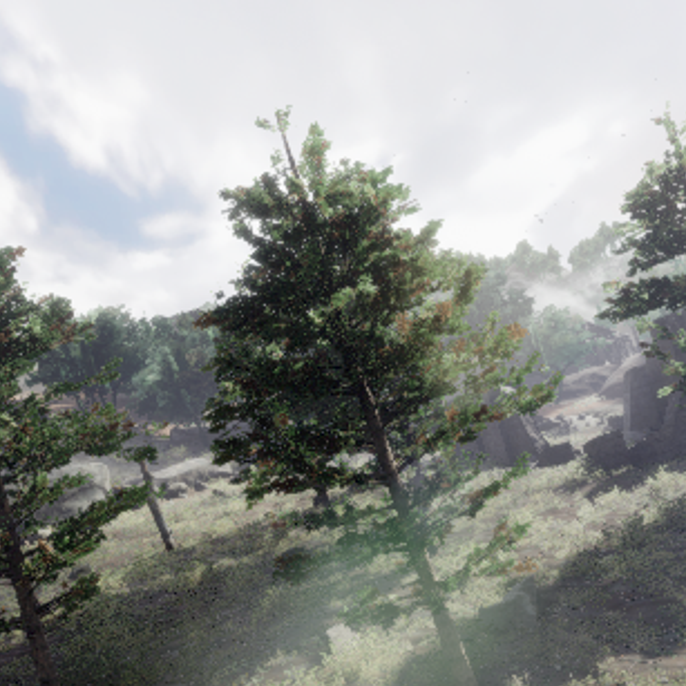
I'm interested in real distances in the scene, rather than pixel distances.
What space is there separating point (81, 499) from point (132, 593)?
2448 cm

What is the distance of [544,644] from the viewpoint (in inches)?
476

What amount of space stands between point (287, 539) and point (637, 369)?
2282 centimetres

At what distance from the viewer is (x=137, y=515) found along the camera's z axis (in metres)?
45.3

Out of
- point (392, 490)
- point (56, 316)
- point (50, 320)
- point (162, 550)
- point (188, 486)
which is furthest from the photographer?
point (188, 486)

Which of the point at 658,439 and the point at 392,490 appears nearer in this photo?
the point at 392,490

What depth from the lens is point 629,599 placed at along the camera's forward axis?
45.2 ft

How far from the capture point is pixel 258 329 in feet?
39.5

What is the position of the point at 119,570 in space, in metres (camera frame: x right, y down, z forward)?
(-8.34, 8.87, 28.09)

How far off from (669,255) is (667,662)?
1301 centimetres

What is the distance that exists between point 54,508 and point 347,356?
40001 mm

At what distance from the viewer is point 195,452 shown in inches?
2889

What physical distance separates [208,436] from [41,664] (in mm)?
63122

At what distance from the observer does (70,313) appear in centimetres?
1729

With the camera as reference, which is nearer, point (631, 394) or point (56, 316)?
point (56, 316)

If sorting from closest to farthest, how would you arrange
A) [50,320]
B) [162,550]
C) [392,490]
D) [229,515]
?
[392,490] → [50,320] → [162,550] → [229,515]

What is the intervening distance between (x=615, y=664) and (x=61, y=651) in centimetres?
1542

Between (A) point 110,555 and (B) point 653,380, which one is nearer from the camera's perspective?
(A) point 110,555

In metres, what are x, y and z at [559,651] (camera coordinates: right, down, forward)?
(3.81, 5.45, 11.64)

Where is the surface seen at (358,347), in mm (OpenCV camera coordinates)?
(301, 127, 11135)

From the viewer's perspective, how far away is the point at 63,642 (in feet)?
71.4

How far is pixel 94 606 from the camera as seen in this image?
22.3 metres

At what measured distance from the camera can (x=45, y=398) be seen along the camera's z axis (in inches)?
663
